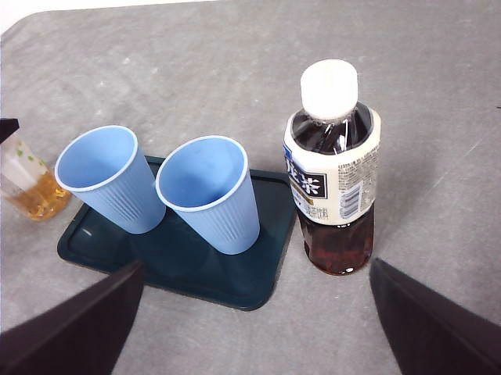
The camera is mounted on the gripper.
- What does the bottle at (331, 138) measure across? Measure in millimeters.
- 56 mm
